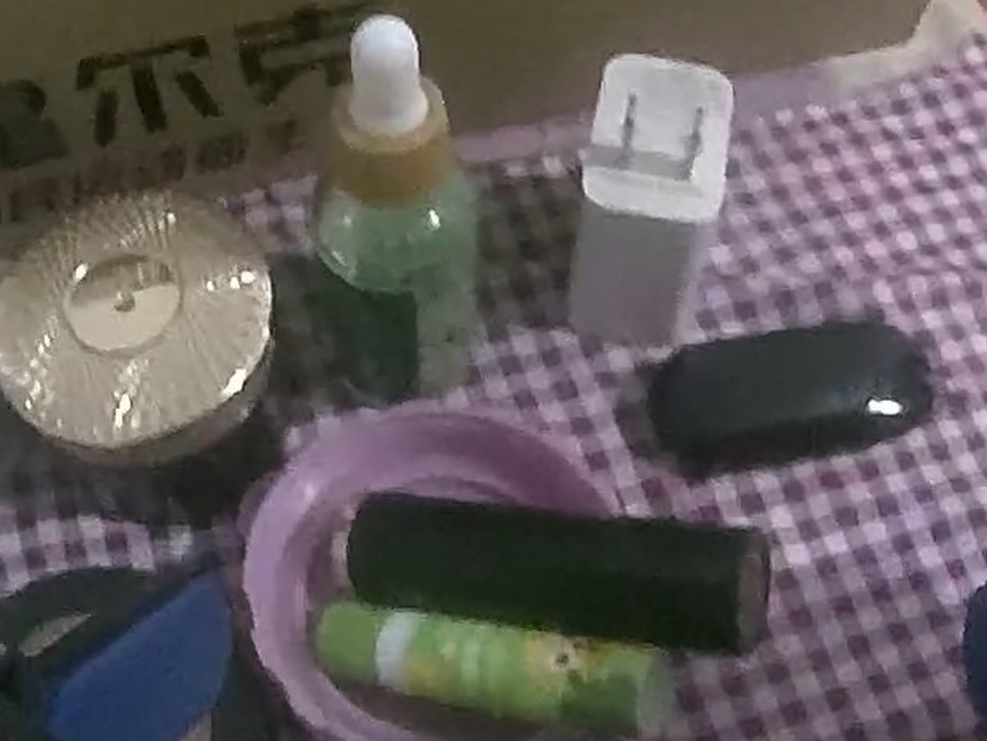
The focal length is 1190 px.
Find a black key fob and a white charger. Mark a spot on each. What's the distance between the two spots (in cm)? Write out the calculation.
Black key fob: pixel (785, 391), depth ≈ 24.3 cm
White charger: pixel (647, 190), depth ≈ 22.5 cm
Difference across the image ≈ 4.9 cm
Depth difference = 24.3 - 22.5 = 1.8 cm
Straight-line distance = sqrt(difference across the image^2 + depth difference^2) = sqrt(4.9^2 + 1.8^2) = 5.2 cm
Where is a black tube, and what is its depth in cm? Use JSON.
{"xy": [553, 570], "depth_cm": 19.1}
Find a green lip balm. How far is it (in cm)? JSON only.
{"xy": [498, 663], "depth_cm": 18.8}
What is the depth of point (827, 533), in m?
0.24
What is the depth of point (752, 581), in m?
0.19
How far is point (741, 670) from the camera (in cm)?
22.2
